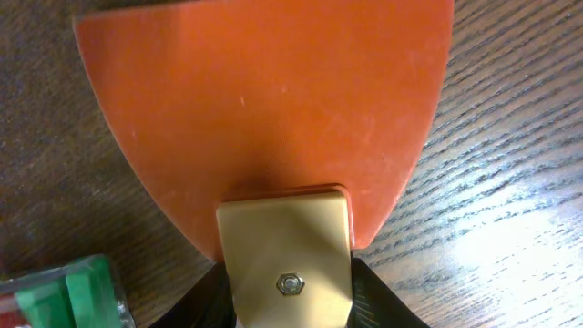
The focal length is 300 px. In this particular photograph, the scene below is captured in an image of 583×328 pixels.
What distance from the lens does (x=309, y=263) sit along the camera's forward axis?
0.077 metres

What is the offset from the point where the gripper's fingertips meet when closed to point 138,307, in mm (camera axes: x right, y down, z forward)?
(-53, 17, 9)

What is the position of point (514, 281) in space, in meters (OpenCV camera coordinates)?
(0.075, 0.040, 0.097)

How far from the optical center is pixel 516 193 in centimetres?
9.1

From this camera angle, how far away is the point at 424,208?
93 millimetres

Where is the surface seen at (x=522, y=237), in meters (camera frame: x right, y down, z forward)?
(0.075, 0.024, 0.094)

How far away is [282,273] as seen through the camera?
7.8cm

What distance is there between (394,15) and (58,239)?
12.6 cm

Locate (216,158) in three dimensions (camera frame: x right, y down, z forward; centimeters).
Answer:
(-2.0, -0.1, 8.3)

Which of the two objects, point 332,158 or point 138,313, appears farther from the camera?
point 138,313

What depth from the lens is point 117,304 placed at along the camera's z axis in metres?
0.095

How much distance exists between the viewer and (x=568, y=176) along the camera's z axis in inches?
3.51

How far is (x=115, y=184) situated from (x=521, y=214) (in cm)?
13.0

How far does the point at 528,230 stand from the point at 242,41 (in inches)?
4.13

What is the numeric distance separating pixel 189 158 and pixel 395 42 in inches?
2.55

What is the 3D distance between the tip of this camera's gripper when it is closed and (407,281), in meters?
0.040

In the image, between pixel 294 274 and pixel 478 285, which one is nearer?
pixel 294 274

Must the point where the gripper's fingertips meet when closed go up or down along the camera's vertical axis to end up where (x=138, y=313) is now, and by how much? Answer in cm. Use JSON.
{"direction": "down", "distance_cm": 1.9}

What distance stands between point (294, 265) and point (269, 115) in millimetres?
41

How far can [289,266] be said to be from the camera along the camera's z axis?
77 mm

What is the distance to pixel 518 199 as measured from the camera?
0.299ft

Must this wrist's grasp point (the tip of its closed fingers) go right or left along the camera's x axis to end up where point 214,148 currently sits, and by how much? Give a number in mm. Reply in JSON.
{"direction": "left", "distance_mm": 21}

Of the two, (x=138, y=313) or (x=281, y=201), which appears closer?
(x=281, y=201)

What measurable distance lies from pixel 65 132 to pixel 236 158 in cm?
5.7

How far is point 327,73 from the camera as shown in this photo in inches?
3.12
